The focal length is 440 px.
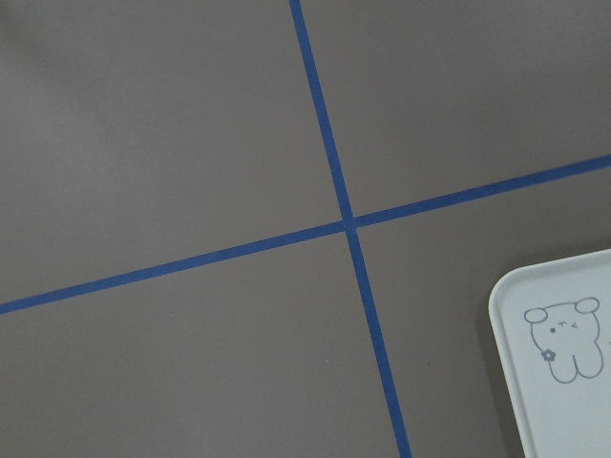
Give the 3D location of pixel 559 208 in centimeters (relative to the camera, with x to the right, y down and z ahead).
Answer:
(21.5, -2.0, 37.5)

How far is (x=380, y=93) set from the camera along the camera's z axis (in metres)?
0.407

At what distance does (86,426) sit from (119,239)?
0.180 meters

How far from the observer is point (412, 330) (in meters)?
0.384

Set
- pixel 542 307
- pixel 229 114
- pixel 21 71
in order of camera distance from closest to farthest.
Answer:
pixel 542 307 → pixel 229 114 → pixel 21 71

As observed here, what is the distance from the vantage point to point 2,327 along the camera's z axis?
1.450ft

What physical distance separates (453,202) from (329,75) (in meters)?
0.163

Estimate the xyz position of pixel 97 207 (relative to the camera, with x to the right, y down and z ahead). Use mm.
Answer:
(-205, -24, 438)

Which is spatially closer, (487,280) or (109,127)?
(487,280)

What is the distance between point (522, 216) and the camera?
37.9 cm

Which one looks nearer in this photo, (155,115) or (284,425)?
(284,425)

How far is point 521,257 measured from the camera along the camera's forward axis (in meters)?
0.376

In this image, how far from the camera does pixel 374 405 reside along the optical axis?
38.4 cm

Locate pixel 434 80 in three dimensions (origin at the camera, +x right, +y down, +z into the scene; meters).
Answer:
(0.116, -0.136, 0.401)

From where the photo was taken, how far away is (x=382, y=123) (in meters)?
0.404

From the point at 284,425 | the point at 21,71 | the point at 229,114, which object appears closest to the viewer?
the point at 284,425

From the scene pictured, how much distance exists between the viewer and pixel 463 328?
378mm

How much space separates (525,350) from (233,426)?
26.1 centimetres

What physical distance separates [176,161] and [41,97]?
0.166 m

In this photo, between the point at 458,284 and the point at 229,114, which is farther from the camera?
the point at 229,114

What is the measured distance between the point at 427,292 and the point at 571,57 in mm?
240

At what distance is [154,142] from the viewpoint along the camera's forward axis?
435mm

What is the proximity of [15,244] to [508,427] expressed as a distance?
491 millimetres
